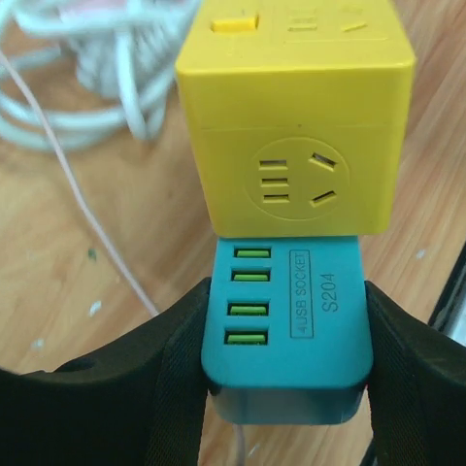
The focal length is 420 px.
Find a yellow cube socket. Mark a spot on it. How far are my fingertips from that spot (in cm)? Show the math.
Where the fingertips would meet: at (291, 289), depth ≈ 14.9 cm
Yellow cube socket: at (296, 67), depth ≈ 9.2 cm
Ahead = object depth - fingertip depth = 9.2 - 14.9 = -5.7 cm
Right of the fingertips ≈ 0.1 cm
Down from the fingertips ≈ -5.6 cm
Distance = √(ahead² + right² + down²) = √((-5.7)² + 0.1² + (-5.6)²) = 8.0 cm
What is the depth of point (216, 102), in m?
0.096
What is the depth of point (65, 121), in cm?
20.0
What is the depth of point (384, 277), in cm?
21.8
